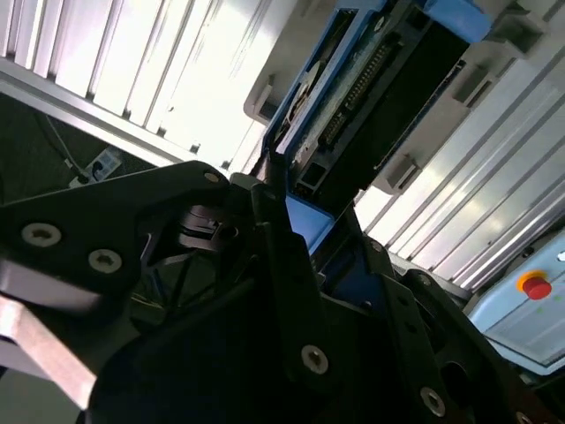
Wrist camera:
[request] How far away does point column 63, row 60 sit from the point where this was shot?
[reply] about 13.8in
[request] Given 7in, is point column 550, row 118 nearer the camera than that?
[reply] no
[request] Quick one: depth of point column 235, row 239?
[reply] about 4.3in
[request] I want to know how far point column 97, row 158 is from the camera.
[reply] about 49.7in
